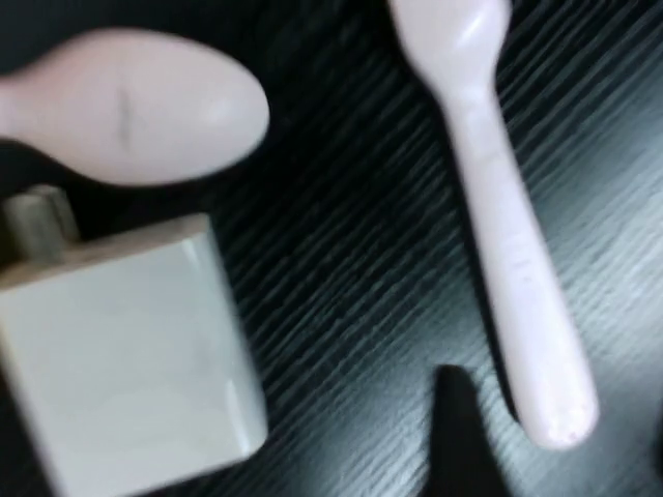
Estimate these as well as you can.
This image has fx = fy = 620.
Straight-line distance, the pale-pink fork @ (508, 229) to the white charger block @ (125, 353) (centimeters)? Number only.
9.9
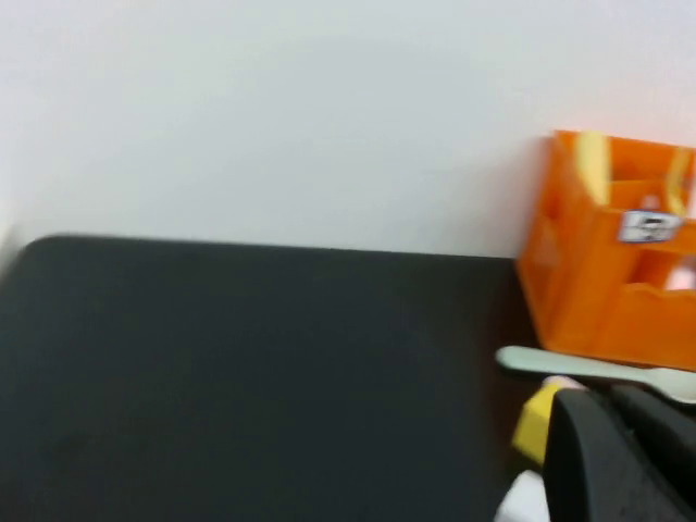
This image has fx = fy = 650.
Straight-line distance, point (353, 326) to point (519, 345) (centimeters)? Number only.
12.7
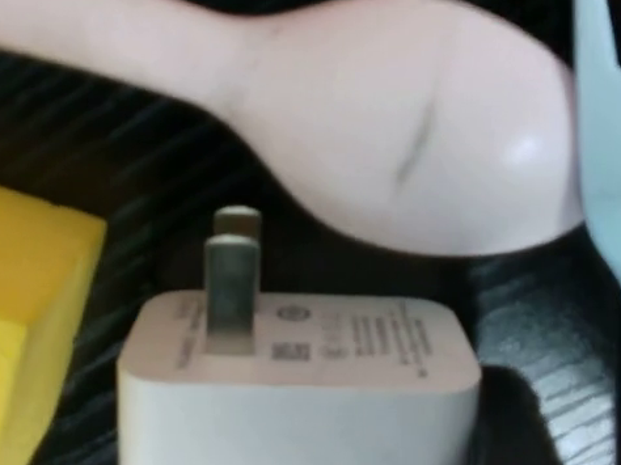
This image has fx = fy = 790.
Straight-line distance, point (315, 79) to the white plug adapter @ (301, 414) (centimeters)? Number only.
4.3
